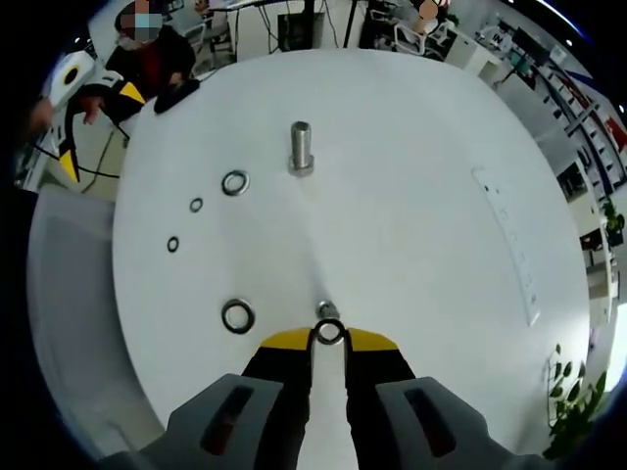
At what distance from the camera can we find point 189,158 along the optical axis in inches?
9.19

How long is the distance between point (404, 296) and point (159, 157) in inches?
15.33

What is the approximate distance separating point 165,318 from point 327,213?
221mm

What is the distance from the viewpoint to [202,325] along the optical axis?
0.577ft

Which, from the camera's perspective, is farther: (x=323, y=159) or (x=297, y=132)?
(x=323, y=159)

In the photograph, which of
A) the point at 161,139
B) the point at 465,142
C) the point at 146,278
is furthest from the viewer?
the point at 465,142

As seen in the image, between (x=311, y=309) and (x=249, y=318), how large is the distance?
61mm

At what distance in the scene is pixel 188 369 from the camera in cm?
15.8

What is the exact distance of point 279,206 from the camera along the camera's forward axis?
0.22 m

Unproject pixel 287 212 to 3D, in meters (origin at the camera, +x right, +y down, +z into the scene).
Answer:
(-0.035, -0.029, 0.218)

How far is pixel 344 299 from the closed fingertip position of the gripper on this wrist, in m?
0.07

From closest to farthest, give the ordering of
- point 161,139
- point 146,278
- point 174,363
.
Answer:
point 174,363 → point 146,278 → point 161,139

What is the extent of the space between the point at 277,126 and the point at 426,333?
0.32 meters

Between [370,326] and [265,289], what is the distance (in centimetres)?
10.9

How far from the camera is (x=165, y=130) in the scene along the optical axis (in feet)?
0.82

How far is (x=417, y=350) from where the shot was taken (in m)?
0.18

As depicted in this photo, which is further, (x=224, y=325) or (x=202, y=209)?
(x=202, y=209)

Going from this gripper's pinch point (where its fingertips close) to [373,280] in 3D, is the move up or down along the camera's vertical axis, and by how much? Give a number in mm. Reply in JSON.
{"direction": "up", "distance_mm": 21}

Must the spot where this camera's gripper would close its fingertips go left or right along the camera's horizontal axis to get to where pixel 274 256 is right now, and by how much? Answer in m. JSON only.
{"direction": "left", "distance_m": 0.050}

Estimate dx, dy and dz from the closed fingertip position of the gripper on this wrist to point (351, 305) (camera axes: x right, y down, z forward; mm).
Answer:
(26, 2, 69)

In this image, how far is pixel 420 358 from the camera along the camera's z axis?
180 millimetres

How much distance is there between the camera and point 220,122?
0.26 meters

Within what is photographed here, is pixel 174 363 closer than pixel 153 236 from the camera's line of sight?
Yes

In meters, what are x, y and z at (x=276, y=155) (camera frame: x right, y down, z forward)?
(-0.055, -0.106, 0.241)

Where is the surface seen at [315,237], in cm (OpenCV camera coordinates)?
(-0.5, -0.2, 21.3)

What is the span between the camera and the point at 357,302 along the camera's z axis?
0.20 m

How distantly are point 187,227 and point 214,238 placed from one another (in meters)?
0.04
